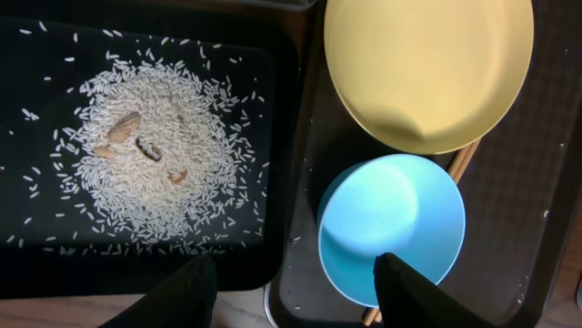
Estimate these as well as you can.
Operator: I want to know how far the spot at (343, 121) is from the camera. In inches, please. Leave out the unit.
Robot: 9.8
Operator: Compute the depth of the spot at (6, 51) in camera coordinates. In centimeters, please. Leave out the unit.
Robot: 19.5
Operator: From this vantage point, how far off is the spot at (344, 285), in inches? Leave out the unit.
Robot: 9.2
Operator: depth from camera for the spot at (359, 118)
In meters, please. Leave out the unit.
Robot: 0.238
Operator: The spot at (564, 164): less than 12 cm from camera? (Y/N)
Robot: N.
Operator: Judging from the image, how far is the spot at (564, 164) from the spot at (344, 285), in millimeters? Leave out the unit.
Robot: 266
